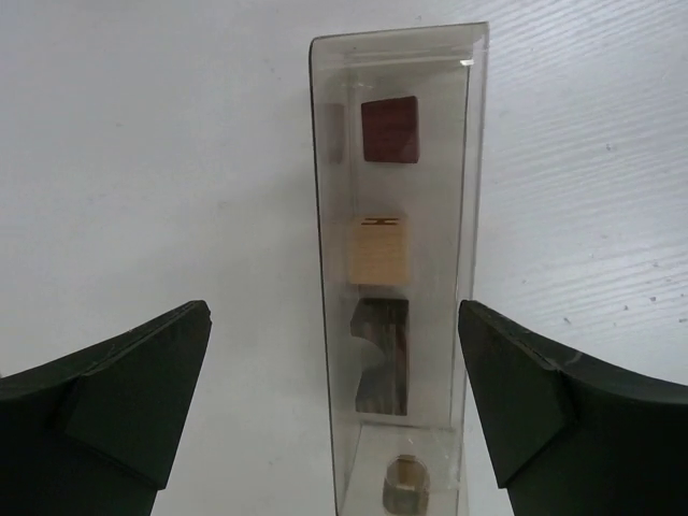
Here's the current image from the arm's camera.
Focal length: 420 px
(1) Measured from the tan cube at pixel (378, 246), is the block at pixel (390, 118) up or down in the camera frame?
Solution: up
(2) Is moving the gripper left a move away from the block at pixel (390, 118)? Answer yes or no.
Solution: Yes
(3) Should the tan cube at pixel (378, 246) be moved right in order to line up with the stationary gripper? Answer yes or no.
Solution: No
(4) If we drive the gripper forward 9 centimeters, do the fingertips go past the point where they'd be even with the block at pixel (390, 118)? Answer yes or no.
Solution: No
